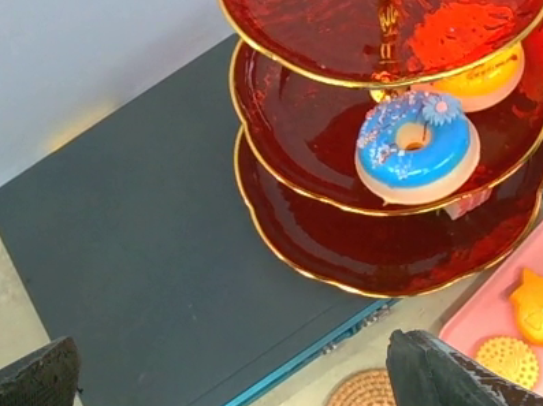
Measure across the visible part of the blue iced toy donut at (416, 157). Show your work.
Actual span ~ 6.7 cm
Edge pixels: (357, 147), (479, 147)
Span in pixels = 479 - 357 = 122 px
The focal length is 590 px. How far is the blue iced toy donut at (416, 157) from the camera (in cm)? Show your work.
Distance = focal length * actual span / span in pixels = 590 * 6.7 / 122 = 32.4 cm
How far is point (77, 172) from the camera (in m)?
0.529
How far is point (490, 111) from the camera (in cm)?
34.5
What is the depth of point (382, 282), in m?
0.417
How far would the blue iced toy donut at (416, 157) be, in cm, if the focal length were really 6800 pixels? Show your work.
Distance = focal length * actual span / span in pixels = 6800 * 6.7 / 122 = 373.4 cm
